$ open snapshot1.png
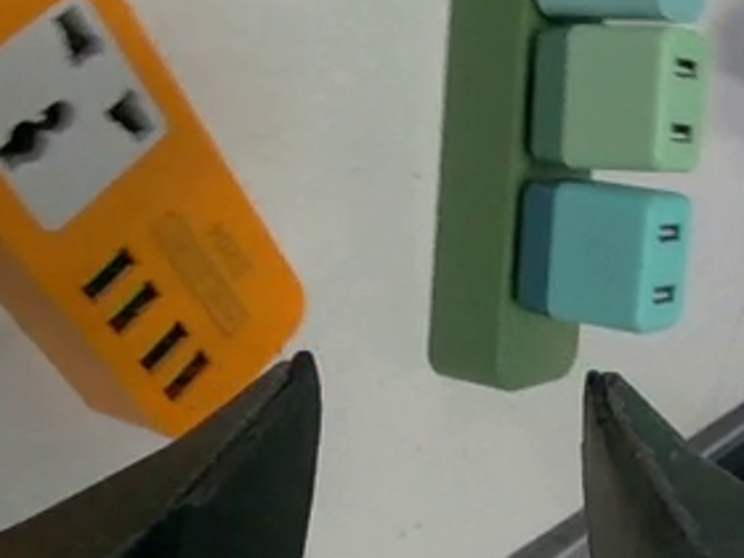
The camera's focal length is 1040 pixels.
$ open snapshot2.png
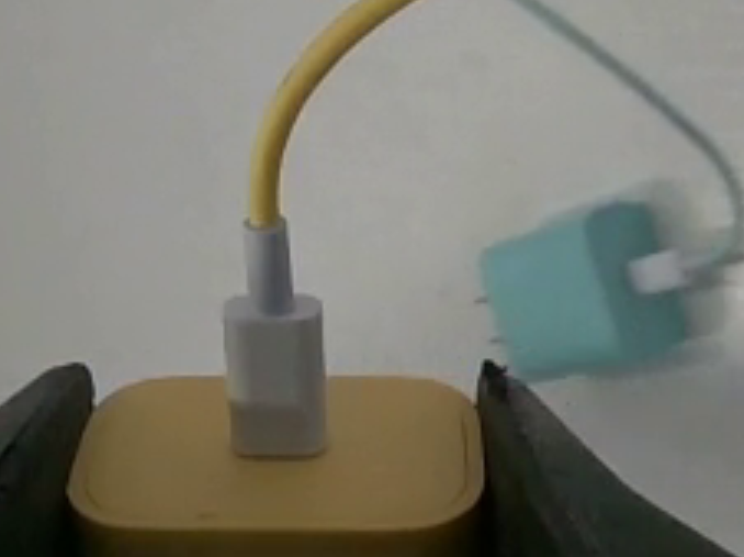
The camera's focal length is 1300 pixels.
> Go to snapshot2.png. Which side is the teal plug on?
right
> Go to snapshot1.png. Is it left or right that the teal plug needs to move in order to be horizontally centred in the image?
left
